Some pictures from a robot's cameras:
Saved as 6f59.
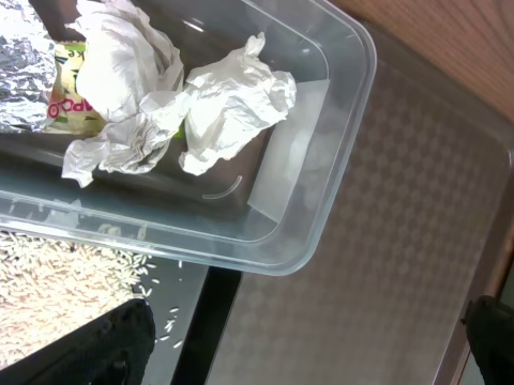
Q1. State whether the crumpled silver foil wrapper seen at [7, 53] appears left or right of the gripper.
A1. left

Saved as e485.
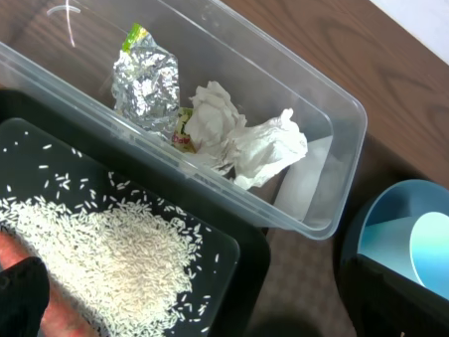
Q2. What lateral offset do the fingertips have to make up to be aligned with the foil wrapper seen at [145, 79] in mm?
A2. left by 41 millimetres

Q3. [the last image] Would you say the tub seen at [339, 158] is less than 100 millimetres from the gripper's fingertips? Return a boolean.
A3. false

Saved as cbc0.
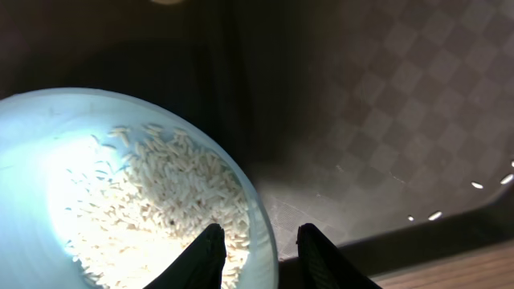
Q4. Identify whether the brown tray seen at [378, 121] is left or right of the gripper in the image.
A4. right

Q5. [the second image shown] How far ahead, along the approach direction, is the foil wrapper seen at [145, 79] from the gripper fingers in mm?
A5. 218 millimetres

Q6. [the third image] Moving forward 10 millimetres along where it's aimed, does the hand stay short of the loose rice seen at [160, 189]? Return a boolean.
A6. true

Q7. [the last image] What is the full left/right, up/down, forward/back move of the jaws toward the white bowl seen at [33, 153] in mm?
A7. left by 94 millimetres, up by 21 millimetres and forward by 25 millimetres

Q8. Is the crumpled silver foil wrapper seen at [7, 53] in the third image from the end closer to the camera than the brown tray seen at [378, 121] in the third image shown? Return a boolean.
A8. false

